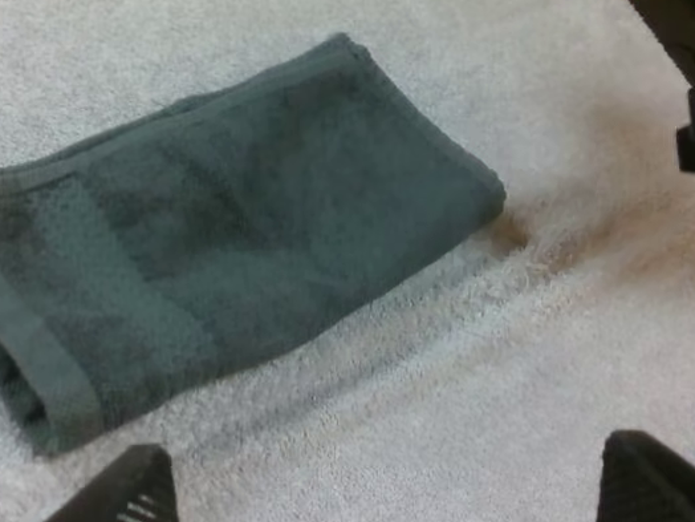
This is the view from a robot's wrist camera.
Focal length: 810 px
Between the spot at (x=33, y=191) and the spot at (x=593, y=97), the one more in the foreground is the spot at (x=33, y=191).
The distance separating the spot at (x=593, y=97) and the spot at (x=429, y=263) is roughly 217 millimetres.
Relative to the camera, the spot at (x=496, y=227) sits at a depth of 481 millimetres.
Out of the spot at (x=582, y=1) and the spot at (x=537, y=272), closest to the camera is the spot at (x=537, y=272).
